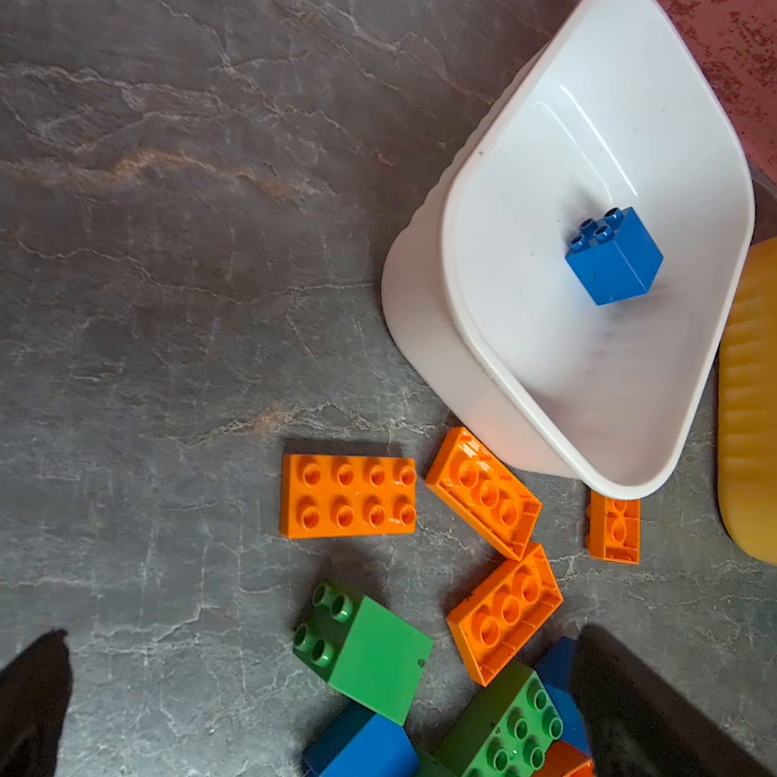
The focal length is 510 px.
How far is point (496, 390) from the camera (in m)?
0.205
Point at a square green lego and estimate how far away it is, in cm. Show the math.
Position in the image: (363, 650)
Edge pixels: (304, 619), (420, 680)
Apparent size = √((420 − 304)² + (680 − 619)²) = 131 px
Physical size ≈ 5.0 cm
Distance from the camera = focal length × physical size ÷ apparent size = 510 × 5.0 ÷ 131 = 19.5 cm
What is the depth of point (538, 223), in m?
0.308
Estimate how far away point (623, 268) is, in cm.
29.6
